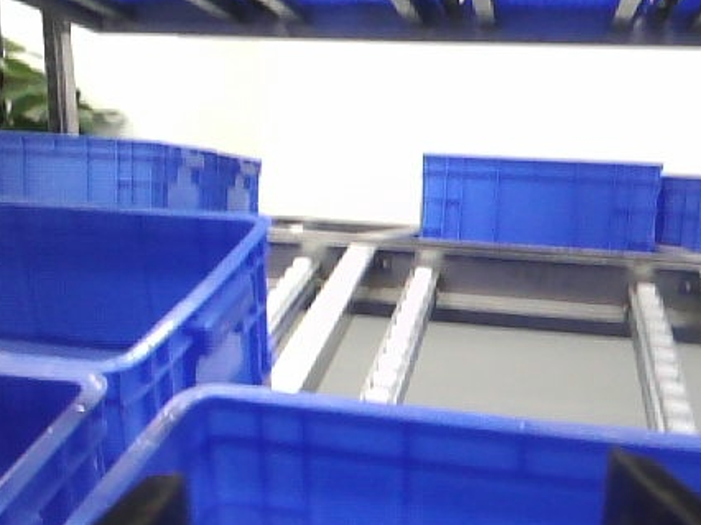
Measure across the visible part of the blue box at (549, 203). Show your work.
Real size ≈ 41.2 cm
Endpoints: (424, 198), (655, 208)
Apparent size = √((655 − 424)² + (208 − 198)²) = 231 px
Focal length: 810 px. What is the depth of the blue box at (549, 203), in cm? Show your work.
Distance from the camera = focal length × real size ÷ apparent size = 810 × 41.2 ÷ 231 = 144.5 cm
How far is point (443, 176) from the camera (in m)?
1.490
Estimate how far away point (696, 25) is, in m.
1.911
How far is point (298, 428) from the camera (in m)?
0.498
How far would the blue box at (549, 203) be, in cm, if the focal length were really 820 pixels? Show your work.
Distance from the camera = focal length × real size ÷ apparent size = 820 × 41.2 ÷ 231 = 146.3 cm
